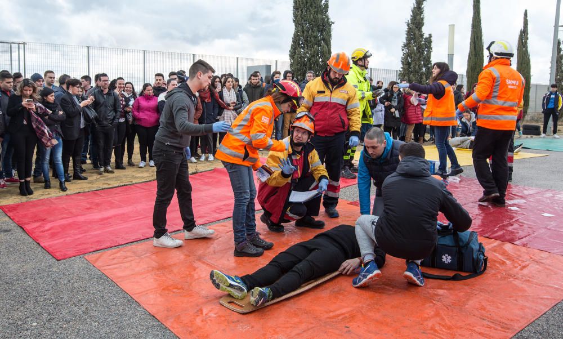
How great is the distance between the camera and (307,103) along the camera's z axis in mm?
5871

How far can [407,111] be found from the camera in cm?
1255

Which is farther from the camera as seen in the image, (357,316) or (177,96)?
(177,96)

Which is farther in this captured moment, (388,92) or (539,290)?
(388,92)

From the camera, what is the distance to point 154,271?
3.92m

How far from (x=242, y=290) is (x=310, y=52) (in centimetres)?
1560

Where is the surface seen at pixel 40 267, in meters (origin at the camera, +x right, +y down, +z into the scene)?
(-2.18, 0.88, 4.04)

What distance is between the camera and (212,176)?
8281mm

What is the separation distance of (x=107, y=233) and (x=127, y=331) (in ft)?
7.56

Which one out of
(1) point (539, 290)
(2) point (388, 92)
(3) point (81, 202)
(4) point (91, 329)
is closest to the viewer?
(4) point (91, 329)

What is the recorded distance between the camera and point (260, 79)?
11.7 meters

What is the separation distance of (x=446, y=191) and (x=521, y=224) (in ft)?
7.54

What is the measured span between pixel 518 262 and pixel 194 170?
6147 mm

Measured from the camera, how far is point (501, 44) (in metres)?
6.02

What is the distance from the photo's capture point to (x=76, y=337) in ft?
9.30

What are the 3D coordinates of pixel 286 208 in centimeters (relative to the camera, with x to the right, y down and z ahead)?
(5, 44, 500)

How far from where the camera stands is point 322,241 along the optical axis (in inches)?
148

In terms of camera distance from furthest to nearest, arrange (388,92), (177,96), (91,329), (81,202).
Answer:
(388,92)
(81,202)
(177,96)
(91,329)

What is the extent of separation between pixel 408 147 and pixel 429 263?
3.73 feet

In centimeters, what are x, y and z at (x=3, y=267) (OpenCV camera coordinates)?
(-251, 88, 402)

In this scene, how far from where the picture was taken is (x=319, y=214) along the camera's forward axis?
19.2ft

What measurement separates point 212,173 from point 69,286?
5.08 meters
